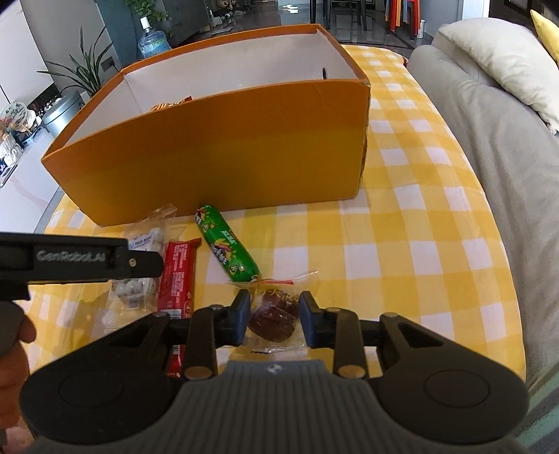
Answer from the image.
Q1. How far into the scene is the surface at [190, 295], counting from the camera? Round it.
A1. 8 in.

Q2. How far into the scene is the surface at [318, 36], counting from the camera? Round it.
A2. 10 in.

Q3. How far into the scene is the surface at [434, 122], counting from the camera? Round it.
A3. 11 in.

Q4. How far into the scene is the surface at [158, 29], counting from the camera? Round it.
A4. 68 in.

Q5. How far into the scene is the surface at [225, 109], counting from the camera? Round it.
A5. 6 in.

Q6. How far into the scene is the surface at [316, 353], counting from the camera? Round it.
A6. 6 in.

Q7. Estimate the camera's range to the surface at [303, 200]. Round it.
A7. It's about 9 in away.

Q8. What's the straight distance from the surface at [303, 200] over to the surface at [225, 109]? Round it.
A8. About 4 in apart.

